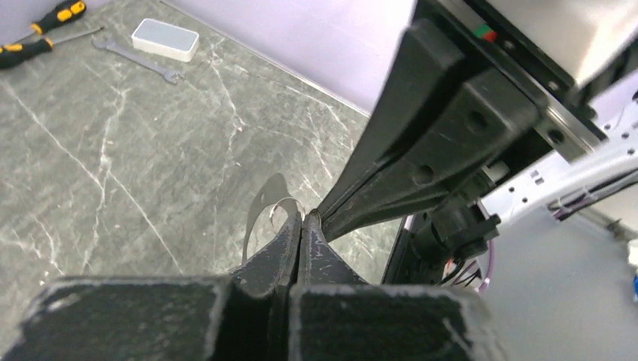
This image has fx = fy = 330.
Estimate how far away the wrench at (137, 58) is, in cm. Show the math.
Real span ≈ 16.6 cm
Edges: (94, 38), (178, 78)
Span in pixels = √((178 - 94)² + (78 - 38)²) = 93 px
Distance from the camera = focal length × real span / span in pixels = 330 × 16.6 / 93 = 58.9 cm
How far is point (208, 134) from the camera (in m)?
0.53
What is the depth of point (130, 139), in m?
0.49
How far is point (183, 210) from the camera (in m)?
0.45
